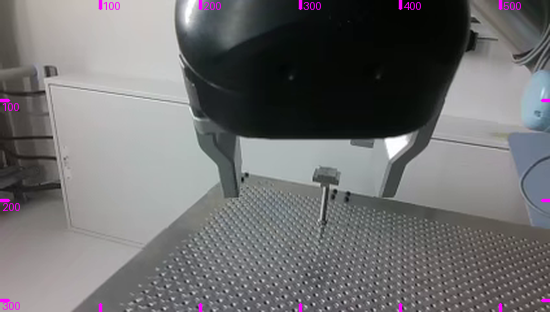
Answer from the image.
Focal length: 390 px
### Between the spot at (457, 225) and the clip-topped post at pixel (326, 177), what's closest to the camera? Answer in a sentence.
The spot at (457, 225) and the clip-topped post at pixel (326, 177) differ in depth, and the closer of them is the clip-topped post at pixel (326, 177).

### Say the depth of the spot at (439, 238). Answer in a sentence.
Along the camera's viewing axis, the spot at (439, 238) is 72.6 centimetres out.

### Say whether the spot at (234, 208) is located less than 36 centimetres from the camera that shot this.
No.

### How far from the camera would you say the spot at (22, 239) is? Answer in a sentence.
From the look of it, the spot at (22, 239) is 175.7 centimetres from the camera.

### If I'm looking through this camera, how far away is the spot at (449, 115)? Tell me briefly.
The depth of the spot at (449, 115) is 146.2 centimetres.

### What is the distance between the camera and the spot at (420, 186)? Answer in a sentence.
The camera sees the spot at (420, 186) at a depth of 130.8 centimetres.

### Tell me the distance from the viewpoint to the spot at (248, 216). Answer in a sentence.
The z-distance from the camera to the spot at (248, 216) is 74.9 centimetres.

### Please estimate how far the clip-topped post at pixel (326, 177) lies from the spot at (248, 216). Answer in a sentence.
The segment joining the clip-topped post at pixel (326, 177) and the spot at (248, 216) has a length of 17.7 centimetres.

